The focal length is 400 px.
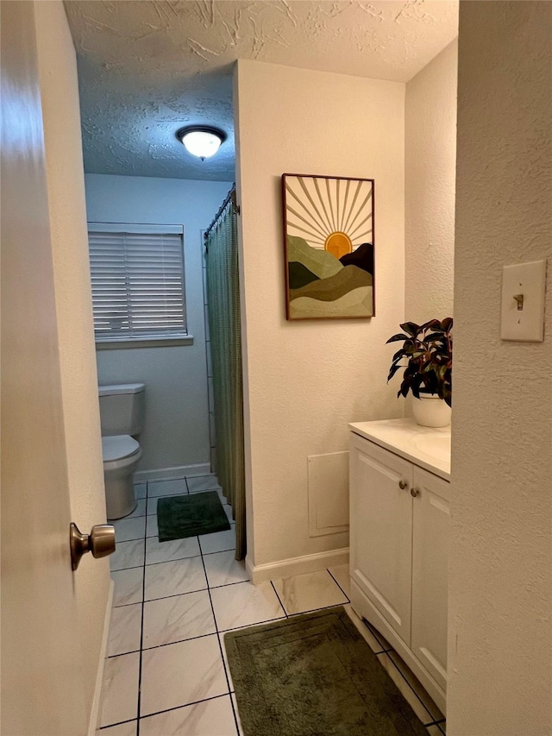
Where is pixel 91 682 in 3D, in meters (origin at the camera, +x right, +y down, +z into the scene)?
(-0.57, 0.98, 1.26)

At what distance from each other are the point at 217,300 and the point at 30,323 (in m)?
2.27

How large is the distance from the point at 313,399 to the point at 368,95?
148 centimetres

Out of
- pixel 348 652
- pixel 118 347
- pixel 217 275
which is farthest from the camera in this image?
pixel 118 347

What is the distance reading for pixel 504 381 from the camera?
0.64 m

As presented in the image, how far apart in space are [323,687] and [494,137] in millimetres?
1658

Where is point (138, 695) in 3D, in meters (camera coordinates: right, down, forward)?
(-0.48, 1.13, 1.40)

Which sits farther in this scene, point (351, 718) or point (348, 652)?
point (348, 652)

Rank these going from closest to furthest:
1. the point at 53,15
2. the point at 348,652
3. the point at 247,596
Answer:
1. the point at 53,15
2. the point at 348,652
3. the point at 247,596

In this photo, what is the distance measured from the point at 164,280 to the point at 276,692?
8.87 ft

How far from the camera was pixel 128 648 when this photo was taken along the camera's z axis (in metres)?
1.60

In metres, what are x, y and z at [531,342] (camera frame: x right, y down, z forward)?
(0.37, -0.04, 0.59)

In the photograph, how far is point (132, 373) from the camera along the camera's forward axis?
315 centimetres

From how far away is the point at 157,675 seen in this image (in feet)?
4.85

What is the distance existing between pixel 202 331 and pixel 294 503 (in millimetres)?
1732

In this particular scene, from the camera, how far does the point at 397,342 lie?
2.11m

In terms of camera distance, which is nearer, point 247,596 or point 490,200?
point 490,200

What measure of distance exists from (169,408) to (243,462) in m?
1.34

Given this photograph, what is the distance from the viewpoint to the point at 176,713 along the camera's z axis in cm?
133

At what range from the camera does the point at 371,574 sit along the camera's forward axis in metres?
1.62

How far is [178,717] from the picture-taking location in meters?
1.32

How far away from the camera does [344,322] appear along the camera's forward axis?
6.61 feet
